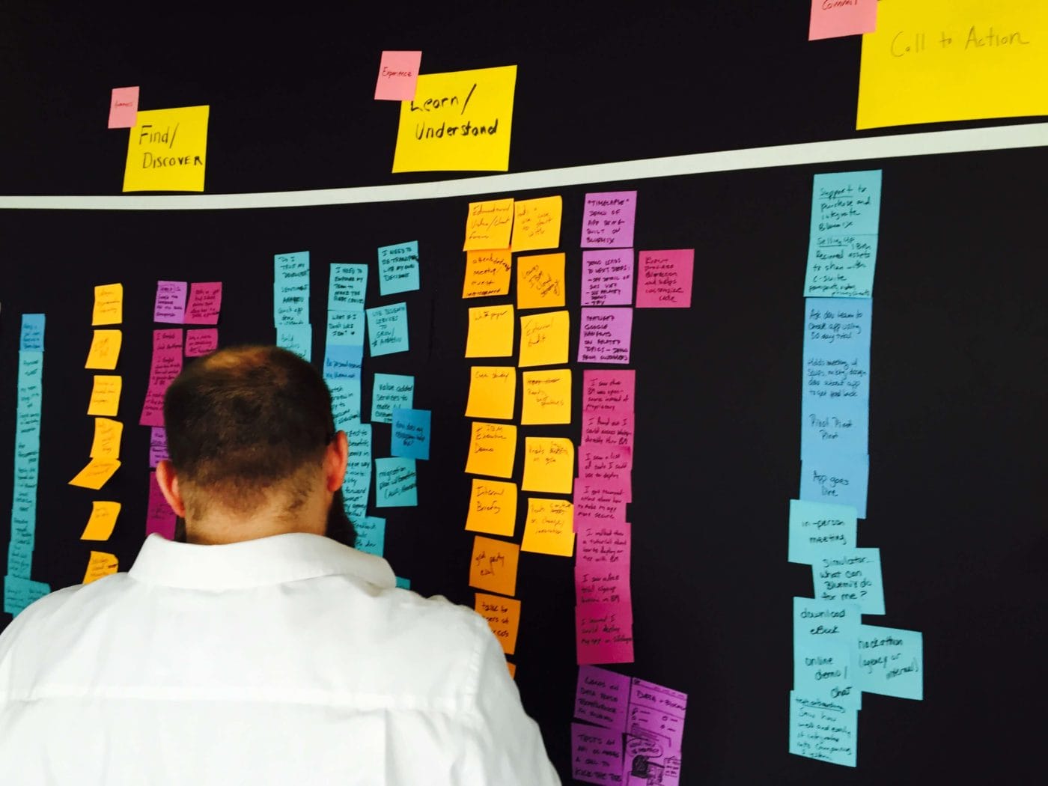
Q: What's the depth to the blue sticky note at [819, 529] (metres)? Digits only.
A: 1.19
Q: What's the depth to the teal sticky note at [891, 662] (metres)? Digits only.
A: 1.15
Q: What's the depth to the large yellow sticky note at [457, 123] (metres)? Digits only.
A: 1.44
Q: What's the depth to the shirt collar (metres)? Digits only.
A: 0.99
